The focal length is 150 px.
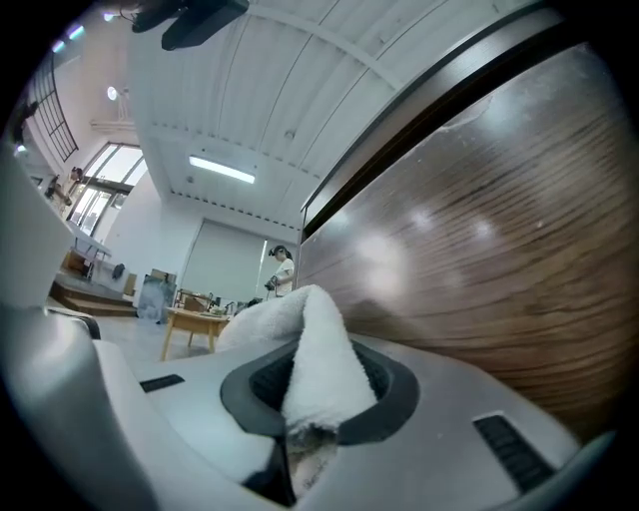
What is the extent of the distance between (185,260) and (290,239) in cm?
291.4

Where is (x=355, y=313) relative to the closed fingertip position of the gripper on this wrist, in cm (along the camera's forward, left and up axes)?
(1.0, -3.4, 0.6)

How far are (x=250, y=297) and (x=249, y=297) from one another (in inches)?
1.03

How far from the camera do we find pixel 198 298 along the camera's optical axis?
286.6 centimetres

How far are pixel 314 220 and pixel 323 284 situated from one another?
96 mm

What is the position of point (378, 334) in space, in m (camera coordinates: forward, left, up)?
(0.100, -0.042, -0.058)

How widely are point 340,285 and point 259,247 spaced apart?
4.44 metres

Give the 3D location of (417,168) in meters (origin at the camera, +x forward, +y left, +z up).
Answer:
(0.091, -0.071, 0.065)

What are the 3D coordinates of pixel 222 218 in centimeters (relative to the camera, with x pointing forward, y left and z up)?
(361.8, 273.2, 102.7)

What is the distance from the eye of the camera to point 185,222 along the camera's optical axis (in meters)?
3.08

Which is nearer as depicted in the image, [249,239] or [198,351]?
[198,351]

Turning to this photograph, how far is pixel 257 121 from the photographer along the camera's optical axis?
1694mm

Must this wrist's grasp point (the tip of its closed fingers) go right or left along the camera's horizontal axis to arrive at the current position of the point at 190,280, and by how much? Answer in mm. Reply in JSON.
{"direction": "left", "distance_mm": 3182}

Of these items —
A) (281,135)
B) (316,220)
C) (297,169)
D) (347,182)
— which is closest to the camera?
(347,182)

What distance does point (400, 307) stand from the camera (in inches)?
3.48

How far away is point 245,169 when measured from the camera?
2.48m

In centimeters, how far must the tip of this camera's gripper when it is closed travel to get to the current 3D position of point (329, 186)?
16.1

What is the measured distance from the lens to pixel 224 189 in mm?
2970

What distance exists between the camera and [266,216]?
3.98 m

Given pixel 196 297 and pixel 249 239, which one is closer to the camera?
pixel 196 297

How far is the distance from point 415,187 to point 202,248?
4517 mm

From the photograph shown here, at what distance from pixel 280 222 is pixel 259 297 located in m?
2.20

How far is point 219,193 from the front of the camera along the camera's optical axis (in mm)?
3089

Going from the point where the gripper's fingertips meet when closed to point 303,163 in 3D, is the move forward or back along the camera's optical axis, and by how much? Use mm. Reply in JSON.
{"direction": "forward", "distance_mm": 2318}

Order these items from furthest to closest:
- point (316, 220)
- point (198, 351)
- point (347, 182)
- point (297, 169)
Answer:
point (297, 169)
point (198, 351)
point (316, 220)
point (347, 182)

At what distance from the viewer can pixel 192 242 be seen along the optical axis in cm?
310.4

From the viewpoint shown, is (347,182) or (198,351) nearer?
(347,182)
